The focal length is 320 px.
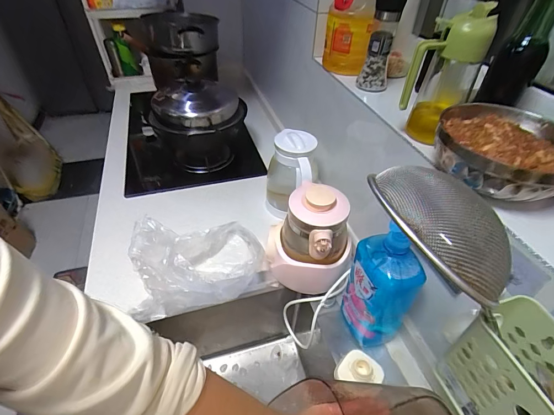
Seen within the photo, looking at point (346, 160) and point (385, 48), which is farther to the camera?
point (346, 160)

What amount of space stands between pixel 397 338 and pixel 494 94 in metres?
0.448

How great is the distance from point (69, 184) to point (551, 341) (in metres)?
2.317

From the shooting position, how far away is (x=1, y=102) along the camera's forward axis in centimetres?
187.7

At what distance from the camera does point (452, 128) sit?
0.437m

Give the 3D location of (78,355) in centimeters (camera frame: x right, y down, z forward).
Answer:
(-15.0, 11.2, 24.0)

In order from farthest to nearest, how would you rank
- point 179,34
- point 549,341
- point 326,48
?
point 179,34 → point 326,48 → point 549,341

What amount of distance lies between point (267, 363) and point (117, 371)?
57.7cm

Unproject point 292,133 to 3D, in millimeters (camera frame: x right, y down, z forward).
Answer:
(38, -181, 771)

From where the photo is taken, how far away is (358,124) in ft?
2.754

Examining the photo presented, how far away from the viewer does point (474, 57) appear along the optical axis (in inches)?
17.09

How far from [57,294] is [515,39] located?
1.960 ft

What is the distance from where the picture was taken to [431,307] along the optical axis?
2.001 ft

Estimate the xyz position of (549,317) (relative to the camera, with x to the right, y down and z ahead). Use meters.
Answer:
(0.291, 0.117, 0.338)

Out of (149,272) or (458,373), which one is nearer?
(458,373)

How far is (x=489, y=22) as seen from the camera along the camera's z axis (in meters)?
0.392

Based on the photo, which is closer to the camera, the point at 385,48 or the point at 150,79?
the point at 385,48

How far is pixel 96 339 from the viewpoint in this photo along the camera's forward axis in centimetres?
25.2

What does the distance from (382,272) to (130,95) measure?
135.0 centimetres

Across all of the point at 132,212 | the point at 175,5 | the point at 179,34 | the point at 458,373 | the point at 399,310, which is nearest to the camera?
the point at 458,373

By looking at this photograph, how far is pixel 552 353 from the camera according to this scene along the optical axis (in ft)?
1.113

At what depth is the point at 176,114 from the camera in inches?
32.41

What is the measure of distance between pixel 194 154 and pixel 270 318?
0.515 meters
